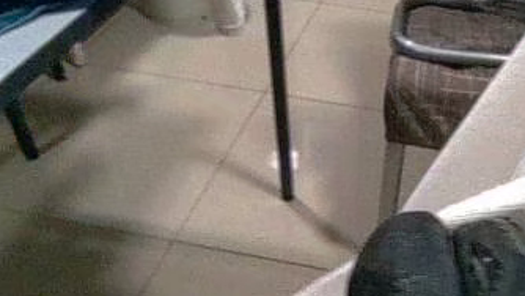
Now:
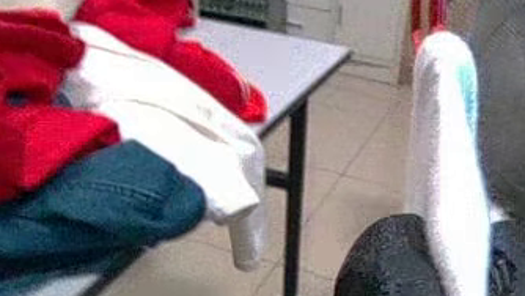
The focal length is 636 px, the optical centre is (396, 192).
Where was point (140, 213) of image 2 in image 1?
out of view
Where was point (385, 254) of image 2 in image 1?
on the gripper
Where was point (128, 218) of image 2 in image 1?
out of view
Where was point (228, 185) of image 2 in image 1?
out of view
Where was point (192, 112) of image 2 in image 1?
out of view
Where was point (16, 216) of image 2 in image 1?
out of view
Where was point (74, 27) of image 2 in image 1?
out of view
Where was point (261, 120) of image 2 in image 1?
out of view
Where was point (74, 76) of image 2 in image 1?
out of view
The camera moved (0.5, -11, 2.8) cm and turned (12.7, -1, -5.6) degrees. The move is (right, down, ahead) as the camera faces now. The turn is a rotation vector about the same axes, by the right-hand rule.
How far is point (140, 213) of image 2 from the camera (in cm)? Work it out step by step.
Match in image 1: out of view, so can't triangulate
Depth by eye ≈ 45.7 cm
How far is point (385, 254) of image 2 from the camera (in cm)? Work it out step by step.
Match in image 1: it moves with the camera, so can't triangulate
Depth by eye ≈ 7.8 cm
